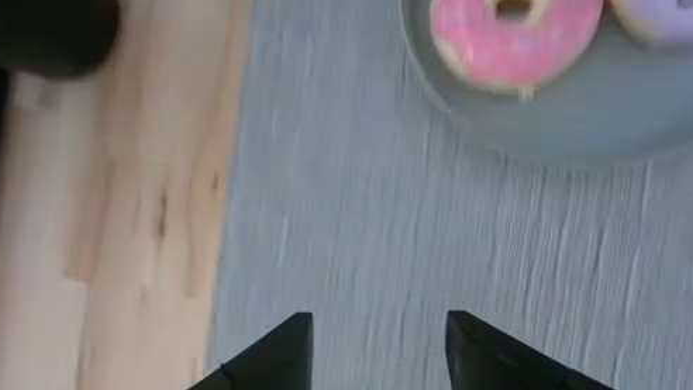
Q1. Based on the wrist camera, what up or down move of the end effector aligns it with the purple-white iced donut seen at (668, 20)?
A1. Relative to where the jaws point in the wrist view, the purple-white iced donut seen at (668, 20) is 8.6 centimetres up.

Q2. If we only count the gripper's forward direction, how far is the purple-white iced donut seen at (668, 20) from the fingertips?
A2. Projected onto the approach axis, the distance from the fingertips to the purple-white iced donut seen at (668, 20) comes to 13.7 centimetres.

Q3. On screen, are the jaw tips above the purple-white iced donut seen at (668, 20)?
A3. No.

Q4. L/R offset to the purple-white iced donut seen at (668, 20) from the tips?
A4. Seen from the wrist camera, the purple-white iced donut seen at (668, 20) is offset from the fingertips by 14.1 centimetres to the right.

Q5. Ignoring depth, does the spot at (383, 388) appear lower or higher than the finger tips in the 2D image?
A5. In the 2D image, the spot at (383, 388) appears lower than the finger tips.

